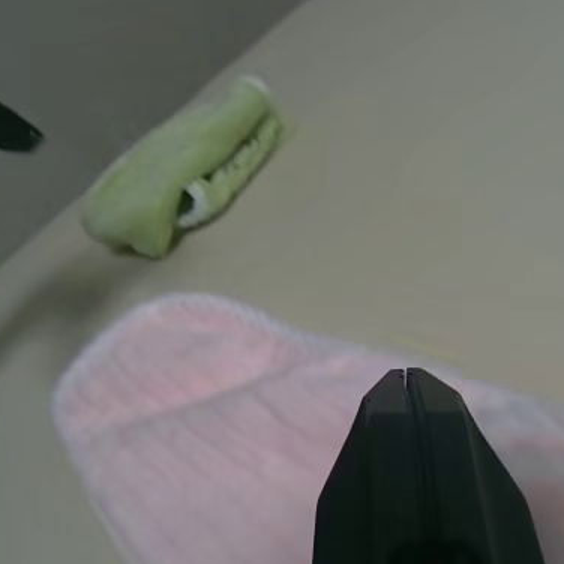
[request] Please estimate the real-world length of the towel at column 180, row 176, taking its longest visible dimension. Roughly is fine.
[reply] 15 cm.
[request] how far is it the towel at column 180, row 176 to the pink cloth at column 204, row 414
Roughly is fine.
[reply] 19 cm.
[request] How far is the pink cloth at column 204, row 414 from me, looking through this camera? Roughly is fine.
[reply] 25 cm.
